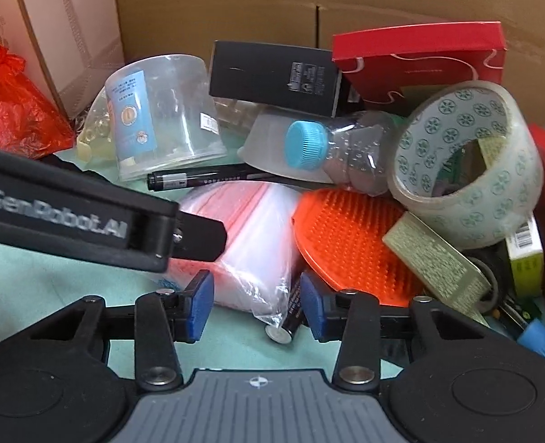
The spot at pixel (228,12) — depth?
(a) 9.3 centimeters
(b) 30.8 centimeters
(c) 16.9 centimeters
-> b
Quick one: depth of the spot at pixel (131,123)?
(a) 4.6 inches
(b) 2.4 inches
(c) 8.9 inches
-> c
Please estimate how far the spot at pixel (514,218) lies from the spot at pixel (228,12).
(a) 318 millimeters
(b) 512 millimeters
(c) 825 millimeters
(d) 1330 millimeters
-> a
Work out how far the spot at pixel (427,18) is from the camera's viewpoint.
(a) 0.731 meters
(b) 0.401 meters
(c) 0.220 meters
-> c
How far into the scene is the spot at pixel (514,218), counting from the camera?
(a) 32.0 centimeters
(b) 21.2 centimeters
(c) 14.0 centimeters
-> c
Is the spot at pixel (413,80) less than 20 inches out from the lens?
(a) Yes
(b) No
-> a
